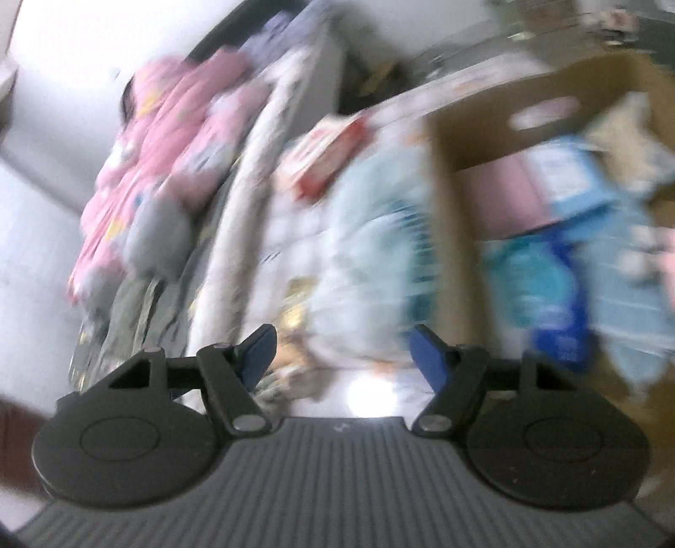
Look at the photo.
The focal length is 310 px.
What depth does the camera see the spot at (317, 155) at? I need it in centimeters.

51.9

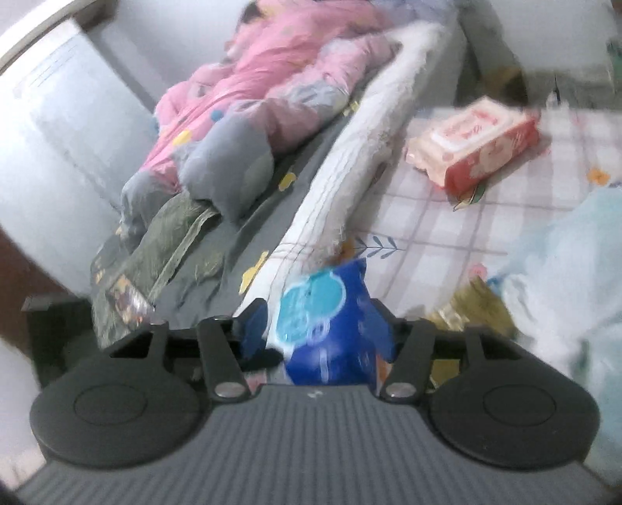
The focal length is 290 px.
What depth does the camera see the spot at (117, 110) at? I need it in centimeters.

209.2

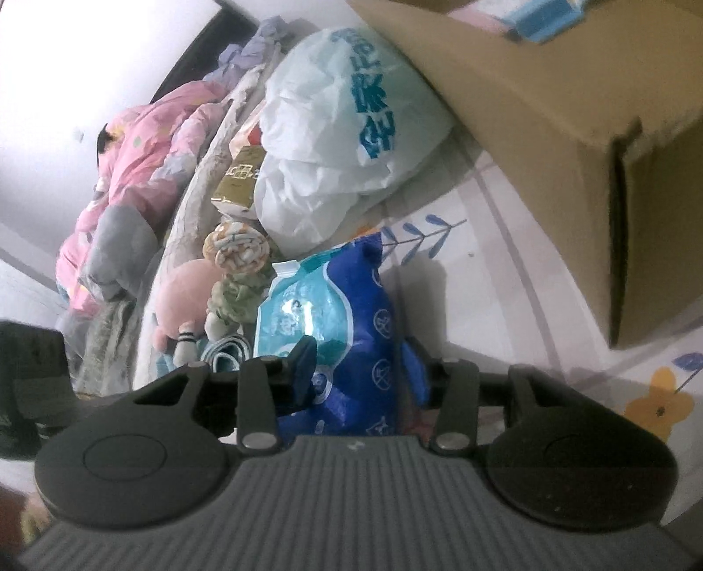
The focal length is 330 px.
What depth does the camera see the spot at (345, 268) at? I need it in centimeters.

15.4

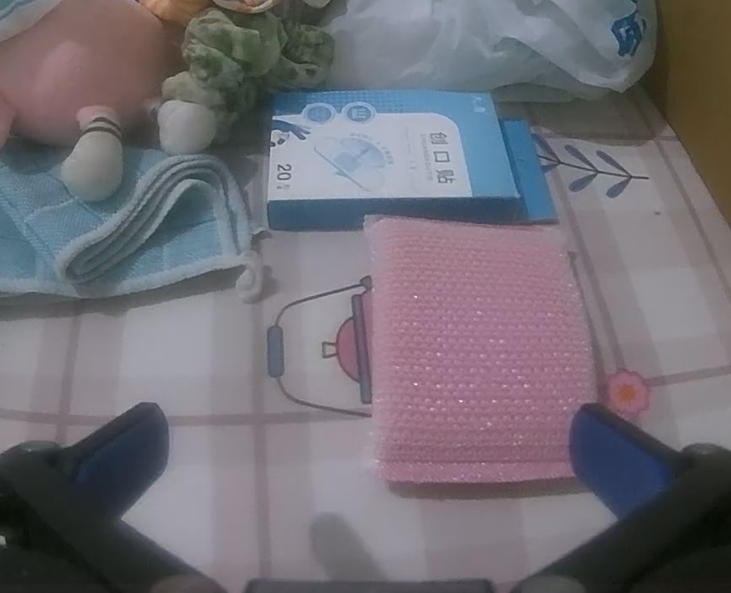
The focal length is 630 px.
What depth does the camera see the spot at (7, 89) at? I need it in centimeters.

23.0

